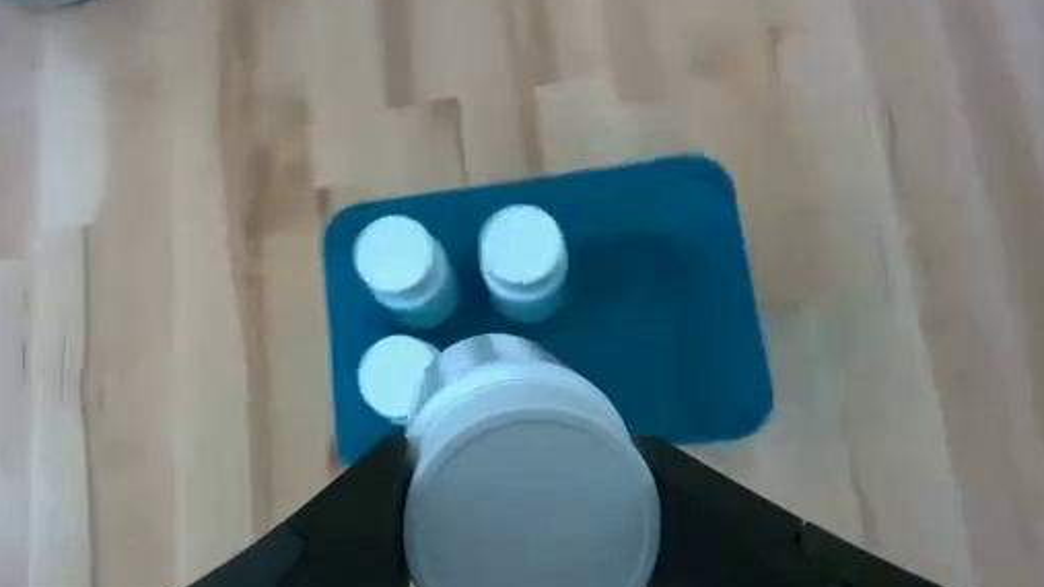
### What does the bottle near (400, 258) measure across? (in m) Leave out the unit.
0.037

### Distance of the bottle near (400, 258) from the lens? (in m) Leave out the unit.
0.300

